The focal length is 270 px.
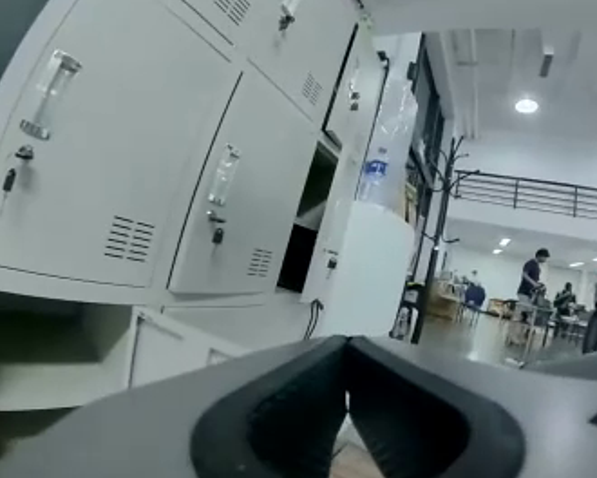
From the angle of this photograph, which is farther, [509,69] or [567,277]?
[567,277]

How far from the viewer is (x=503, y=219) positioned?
15.673 feet

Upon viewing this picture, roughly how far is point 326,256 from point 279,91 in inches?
15.85

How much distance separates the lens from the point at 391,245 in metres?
1.013

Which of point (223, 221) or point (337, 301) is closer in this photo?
point (223, 221)

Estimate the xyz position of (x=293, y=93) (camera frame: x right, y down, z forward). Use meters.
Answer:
(-0.017, -0.336, 0.578)

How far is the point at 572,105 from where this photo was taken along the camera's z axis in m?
3.379

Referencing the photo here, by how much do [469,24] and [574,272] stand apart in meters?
6.167

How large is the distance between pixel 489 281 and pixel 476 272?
347mm

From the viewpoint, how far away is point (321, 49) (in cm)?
60.8

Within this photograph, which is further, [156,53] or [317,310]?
[317,310]

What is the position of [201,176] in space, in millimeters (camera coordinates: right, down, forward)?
(-169, -105, 457)

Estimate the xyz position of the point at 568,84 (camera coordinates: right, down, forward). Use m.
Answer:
(4.830, -2.678, 2.996)

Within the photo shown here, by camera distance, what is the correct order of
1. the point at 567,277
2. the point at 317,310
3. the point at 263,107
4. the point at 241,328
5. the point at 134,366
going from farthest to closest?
the point at 567,277 > the point at 317,310 > the point at 241,328 > the point at 263,107 > the point at 134,366

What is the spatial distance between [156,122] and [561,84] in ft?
20.309

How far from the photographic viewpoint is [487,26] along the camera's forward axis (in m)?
1.092

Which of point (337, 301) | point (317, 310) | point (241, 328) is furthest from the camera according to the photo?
point (337, 301)

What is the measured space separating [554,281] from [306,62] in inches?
271.83

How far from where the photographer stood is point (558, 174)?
4287mm

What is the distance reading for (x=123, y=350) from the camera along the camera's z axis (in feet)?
1.484

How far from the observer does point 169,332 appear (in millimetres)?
413

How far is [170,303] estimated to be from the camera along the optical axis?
18.35 inches

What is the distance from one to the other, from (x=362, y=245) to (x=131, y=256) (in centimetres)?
69.3
